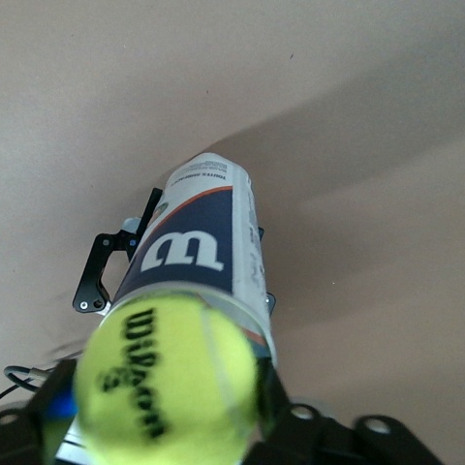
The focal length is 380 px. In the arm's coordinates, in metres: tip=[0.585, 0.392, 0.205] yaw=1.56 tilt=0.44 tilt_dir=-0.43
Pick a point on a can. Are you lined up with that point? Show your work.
Can: pixel (200, 247)
Where the gripper would land: (217, 192)
Offset right in the picture ≈ 0.011 m, after correcting for the viewing angle (in raw pixels, the point is left of the landing spot)
Offset up in the picture ≈ 0.046 m, after correcting for the viewing angle (in raw pixels, the point is below the landing spot)
Picture right, in the arm's axes = (cos(yaw), sin(yaw)) = (cos(1.56), sin(1.56)) = (0.011, 1.000)
Picture up, in the arm's axes = (-sin(yaw), cos(yaw)) = (-1.000, 0.011)
Move = offset right × picture right + offset up × picture up = 0.011 × (0.011, 1.000) + 0.046 × (-1.000, 0.011) = (-0.046, 0.012) m
Target = tip + move = (0.585, 0.392) + (-0.046, 0.012) = (0.539, 0.404) m
Distance to move = √((-0.046)² + 0.012²) = 0.048 m
Lined up (within 0.02 m)? 0.048 ≥ 0.02, so no
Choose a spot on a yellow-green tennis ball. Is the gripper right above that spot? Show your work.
Yellow-green tennis ball: pixel (165, 380)
Where the gripper would land: (217, 192)
Offset right in the picture ≈ 0.010 m, after correcting for the viewing angle (in raw pixels, the point is left of the landing spot)
Offset up in the picture ≈ 0.036 m, after correcting for the viewing angle (in raw pixels, the point is below the landing spot)
Picture right, in the arm's axes = (cos(yaw), sin(yaw)) = (cos(1.56), sin(1.56)) = (0.011, 1.000)
Picture up, in the arm's axes = (-sin(yaw), cos(yaw)) = (-1.000, 0.011)
Move = offset right × picture right + offset up × picture up = 0.010 × (0.011, 1.000) + 0.036 × (-1.000, 0.011) = (-0.036, 0.010) m
Target = tip + move = (0.585, 0.392) + (-0.036, 0.010) = (0.549, 0.402) m
Distance to move = √((-0.036)² + 0.010²) = 0.037 m
Lined up (within 0.02 m)? 0.037 ≥ 0.02, so no
